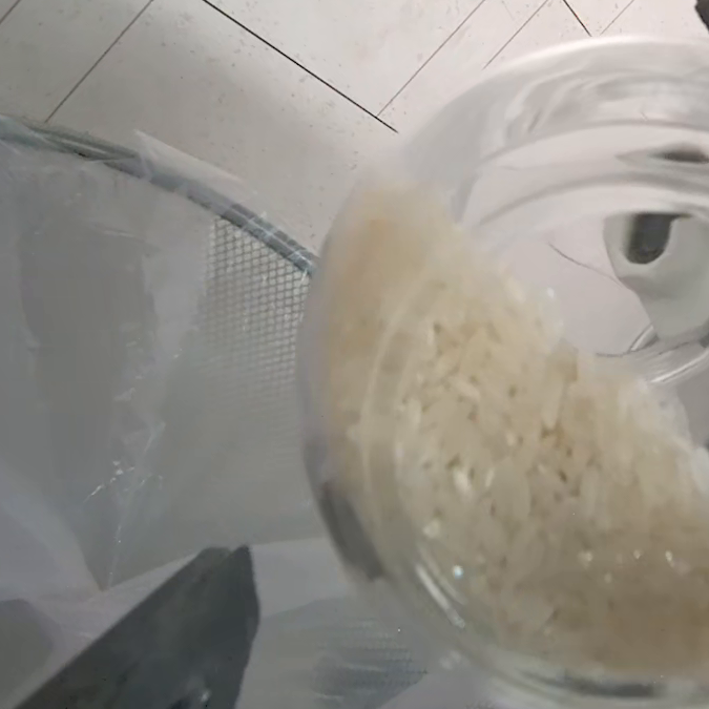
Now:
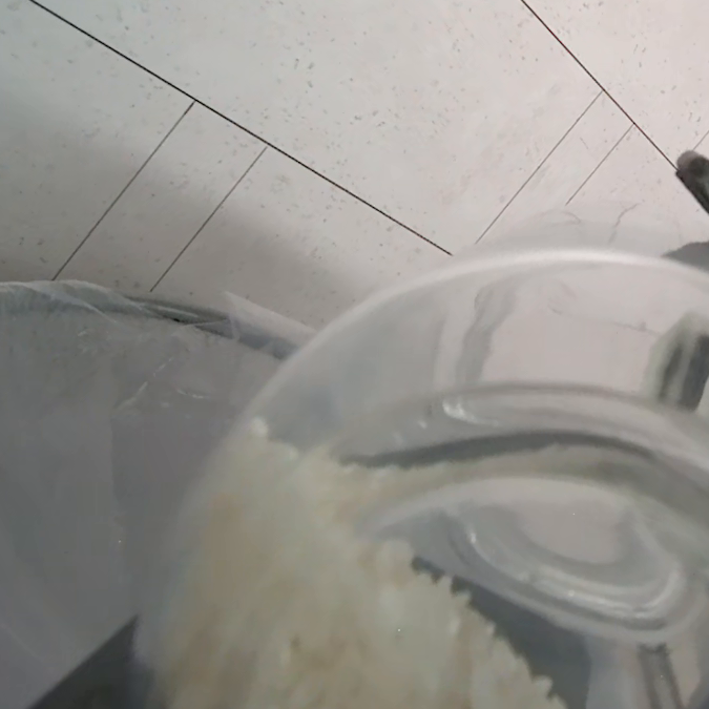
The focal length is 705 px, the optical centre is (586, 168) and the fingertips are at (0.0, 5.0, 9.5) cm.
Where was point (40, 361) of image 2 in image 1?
out of view
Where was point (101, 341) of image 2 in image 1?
[4, 170]
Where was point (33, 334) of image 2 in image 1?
out of view
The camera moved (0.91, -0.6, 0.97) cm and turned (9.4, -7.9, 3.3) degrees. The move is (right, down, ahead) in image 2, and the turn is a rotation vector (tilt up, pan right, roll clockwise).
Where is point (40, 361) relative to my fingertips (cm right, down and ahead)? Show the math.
In image 1: out of view, so can't triangulate
Depth ≈ 21.2 cm
Right of the camera ≈ -16.4 cm
Down from the camera ≈ 5.4 cm
Offset = (right, down, depth) - fingertips = (-16.4, 5.4, 21.2) - (0.0, 5.0, 9.5) = (-16.4, 0.4, 11.7) cm
Between the fingers? no
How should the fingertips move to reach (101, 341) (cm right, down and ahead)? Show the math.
In image 1: (4, 170)
Lens distortion: small
With the camera's turn undone = (4, 170) rotated by (-9.4, 7.9, -3.3) degrees = (148, 310)
Shift in x = 148 - 101 = 47 px
Pixels from centre = 148 - 586 = -438 px
Depth = (focal length · move right - pixels from centre · move ahead) / shift = (705 · 0.91 - (-438) · 0.97) / 47 = (641.55 - (-424.86)) / 47 = 1066.41 / 47 = 22.7 cm
Right of the camera ≈ -15.5 cm
Down from the camera ≈ 5.2 cm
Offset = (right, down, depth) - fingertips = (-15.5, 5.2, 22.7) - (0.0, 5.0, 9.5) = (-15.5, 0.2, 13.2) cm
Between the fingers? no
